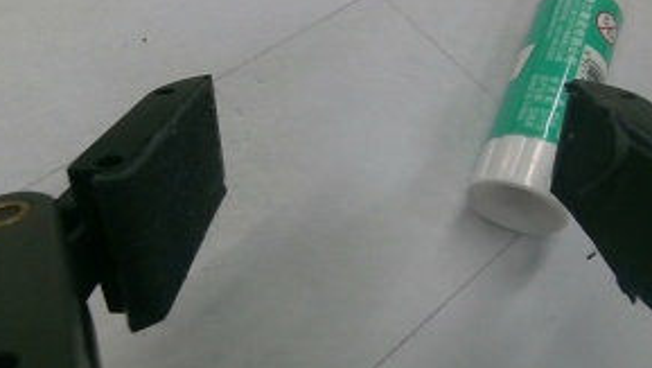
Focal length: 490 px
- Which one is deeper in the image, the spot at pixel (x=292, y=226) or the spot at pixel (x=120, y=3)?
A. the spot at pixel (x=120, y=3)
B. the spot at pixel (x=292, y=226)
- A
- For this image, determine the depth of the spot at pixel (x=423, y=111).
A. 146 millimetres
B. 278 millimetres
- A
- Are the camera and the spot at pixel (x=138, y=125) separated by more than 70 millimetres?
A. Yes
B. No
- A
- Say the depth of the spot at pixel (x=576, y=195).
A. 42 millimetres
B. 90 millimetres
C. 61 millimetres
- B
